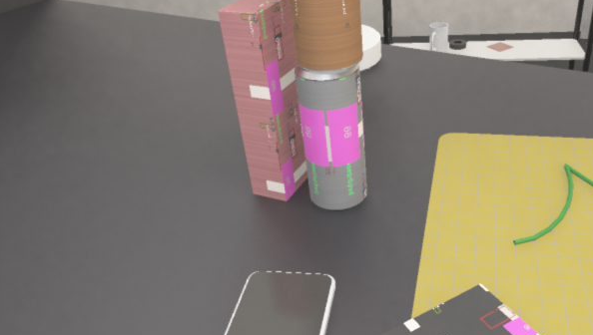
From the lens, the can at pixel (332,137) is about 45 cm away.
Seen from the camera, the surface at (505,272) lies at a depth of 41 cm.
Between the surface at (502,322) and the surface at (458,245), the object deeper in the scene is the surface at (458,245).
The can at pixel (332,137) lies at a distance from the box at pixel (266,88) of about 7 cm.
From the lens, the box at pixel (266,88) is about 46 cm away.
The distance between the lens and the surface at (235,22) is 44 cm.
The distance between the lens and the surface at (271,119) is 47 cm.
